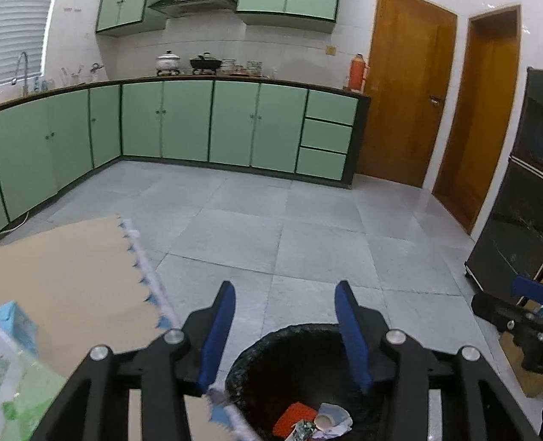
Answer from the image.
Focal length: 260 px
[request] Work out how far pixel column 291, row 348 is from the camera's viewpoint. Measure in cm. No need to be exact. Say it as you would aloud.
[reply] Fifty centimetres.
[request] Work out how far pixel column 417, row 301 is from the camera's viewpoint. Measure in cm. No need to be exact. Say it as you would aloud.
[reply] One hundred one centimetres.
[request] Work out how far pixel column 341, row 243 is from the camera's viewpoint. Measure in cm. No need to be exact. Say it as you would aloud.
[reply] One hundred thirty-eight centimetres.
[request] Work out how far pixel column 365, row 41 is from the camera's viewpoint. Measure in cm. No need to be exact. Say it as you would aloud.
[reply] One hundred ninety-four centimetres.
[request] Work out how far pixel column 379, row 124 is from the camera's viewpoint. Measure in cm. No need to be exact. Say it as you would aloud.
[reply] Two hundred thirty-one centimetres.
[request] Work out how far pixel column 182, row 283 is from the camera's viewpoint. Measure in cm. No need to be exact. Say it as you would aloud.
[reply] One hundred centimetres.
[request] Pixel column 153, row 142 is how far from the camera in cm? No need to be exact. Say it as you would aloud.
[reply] Two hundred thirteen centimetres.
